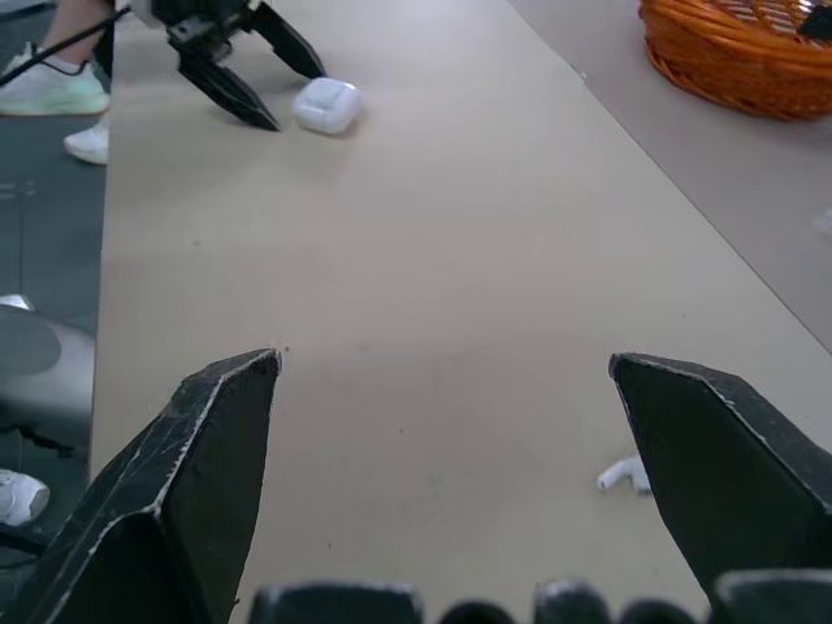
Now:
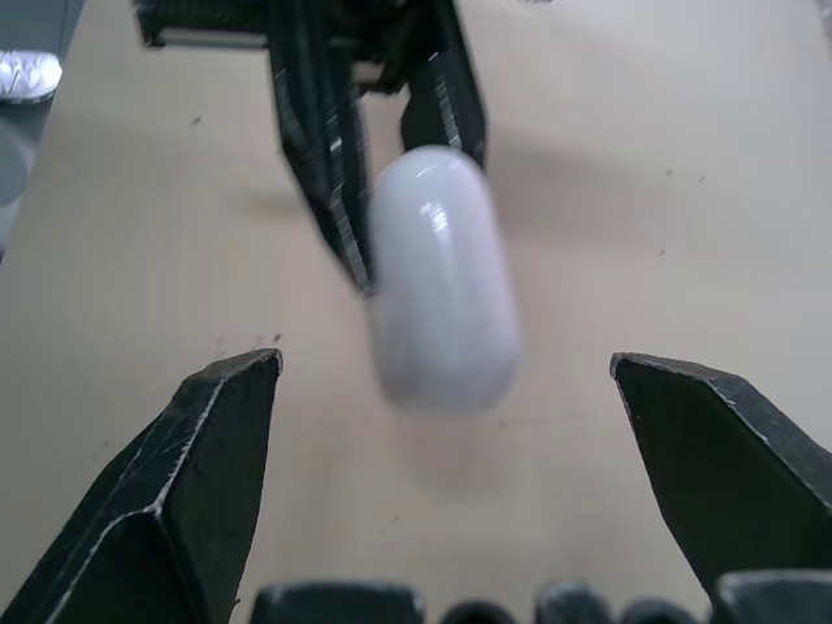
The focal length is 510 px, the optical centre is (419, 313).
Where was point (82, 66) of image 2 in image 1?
[110, 234]
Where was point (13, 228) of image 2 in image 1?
[95, 332]
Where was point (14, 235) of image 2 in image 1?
[97, 336]
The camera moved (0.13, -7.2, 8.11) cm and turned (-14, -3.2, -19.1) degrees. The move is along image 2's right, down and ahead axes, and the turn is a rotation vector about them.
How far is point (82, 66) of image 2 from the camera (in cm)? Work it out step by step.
In image 1: (110, 234)
Lens distortion: small
With the camera's turn undone = (110, 234) rotated by (14, 3.2, 19.1) degrees = (186, 3)
Shift in x = 186 - 82 = 104 px
Pixels from centre = 186 - 419 = -233 px
Depth = (focal length × move right - pixels from centre × move ahead) / shift = (510 × 0.13 - (-233) × 8.11) / 104 = (66.3 - (-1889.63)) / 104 = 1955.93 / 104 = 18.8 cm
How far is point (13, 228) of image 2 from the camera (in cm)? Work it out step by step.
In image 1: (95, 332)
Lens distortion: small
With the camera's turn undone = (95, 332) rotated by (14, 3.2, 19.1) degrees = (152, 104)
Shift in x = 152 - 13 = 139 px
Pixels from centre = 152 - 419 = -267 px
Depth = (focal length × move right - pixels from centre × move ahead) / shift = (510 × 0.13 - (-267) × 8.11) / 139 = (66.3 - (-2165.37)) / 139 = 2231.67 / 139 = 16.1 cm
